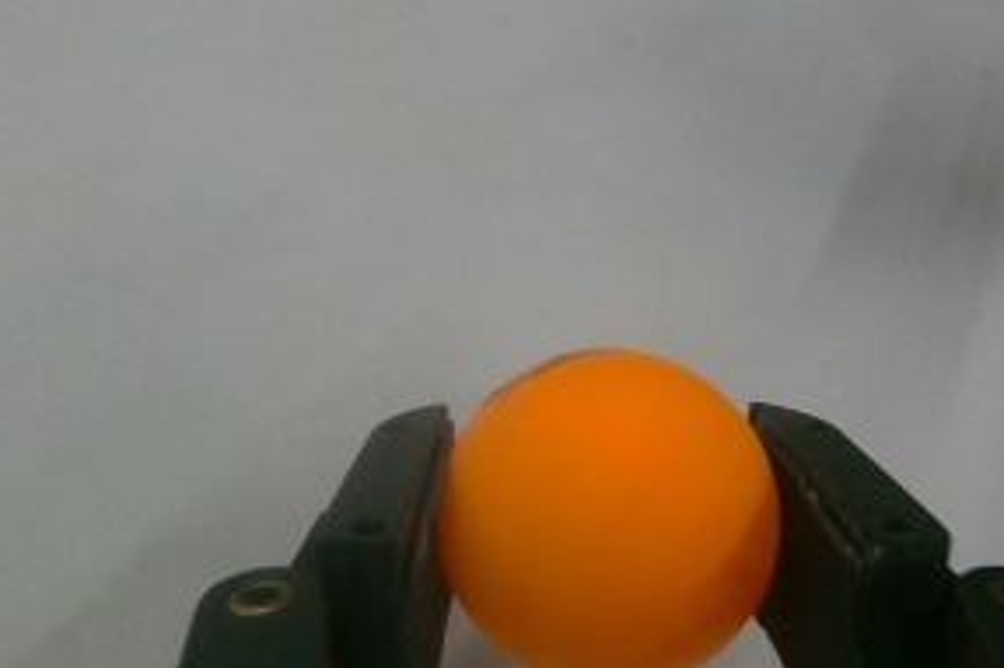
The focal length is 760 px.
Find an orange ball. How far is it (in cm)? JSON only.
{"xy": [610, 515], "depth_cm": 6.9}
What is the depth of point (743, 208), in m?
0.209
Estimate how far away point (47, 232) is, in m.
0.156
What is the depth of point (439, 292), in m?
0.170
